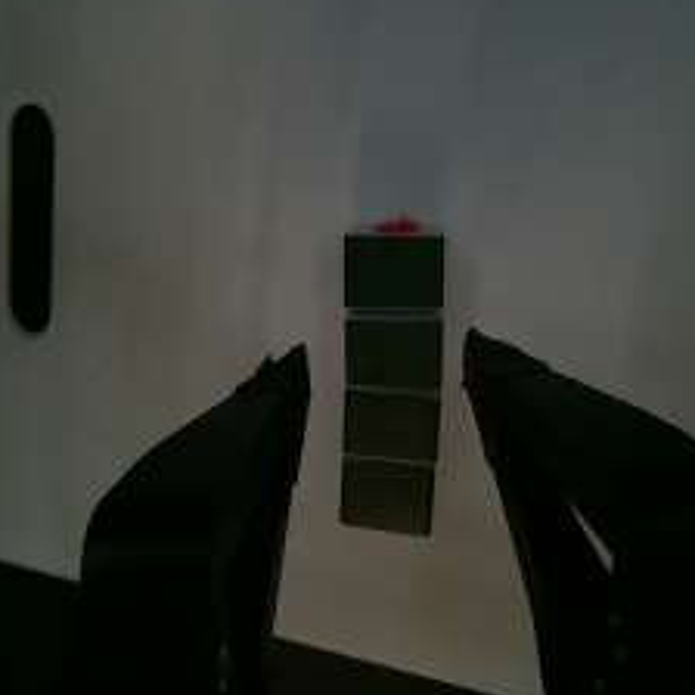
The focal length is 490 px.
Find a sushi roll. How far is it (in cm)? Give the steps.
Pixel: (392, 417)
Opposite edges: (347, 423), (437, 429)
Apparent span = sqrt((437 - 347)^2 + (429 - 423)^2) = 90 px
True span: about 3.4 cm
Depth = focal length * true span / apparent span = 490 * 3.4 / 90 = 18.5 cm
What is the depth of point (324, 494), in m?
0.233
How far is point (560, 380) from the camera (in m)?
0.107
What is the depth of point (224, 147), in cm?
21.6
